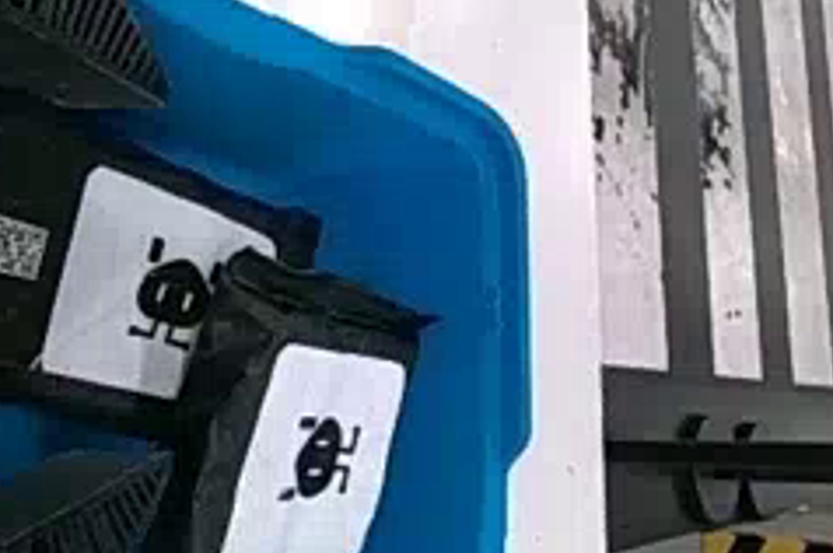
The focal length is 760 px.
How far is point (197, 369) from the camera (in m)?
0.219
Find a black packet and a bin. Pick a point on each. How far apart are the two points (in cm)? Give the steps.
Black packet: pixel (8, 246), depth ≈ 18.3 cm
Bin: pixel (313, 124), depth ≈ 24.7 cm
Difference across the image ≈ 7.7 cm
Depth difference = 24.7 - 18.3 = 6.4 cm
Total distance = √(difference across the image² + depth difference²) = √(7.7² + 6.4²) = 10.0 cm
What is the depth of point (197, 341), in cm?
22.2
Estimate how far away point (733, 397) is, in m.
2.463
